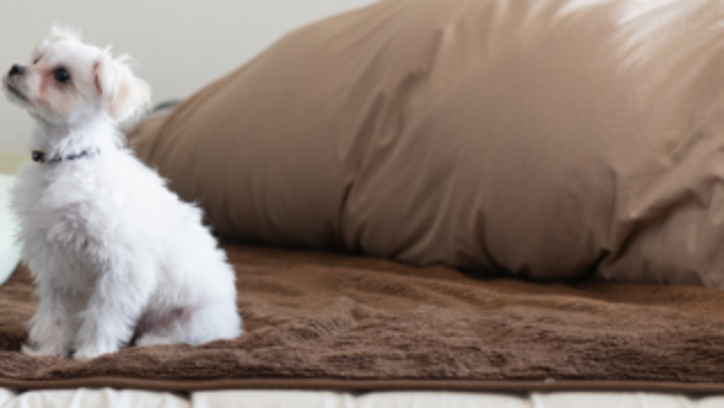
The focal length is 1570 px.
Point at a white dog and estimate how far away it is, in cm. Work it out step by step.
Pixel: (108, 217)
Opposite edges: (44, 42), (153, 345)
Size in the image = sqrt((153 - 44)**2 + (345 - 42)**2) = 322 px
True size ~ 29.7 cm
Depth = focal length * true size / size in the image = 1570 * 29.7 / 322 = 144.8 cm
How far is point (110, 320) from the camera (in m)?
1.413
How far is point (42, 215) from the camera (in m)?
1.450
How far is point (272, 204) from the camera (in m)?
1.979
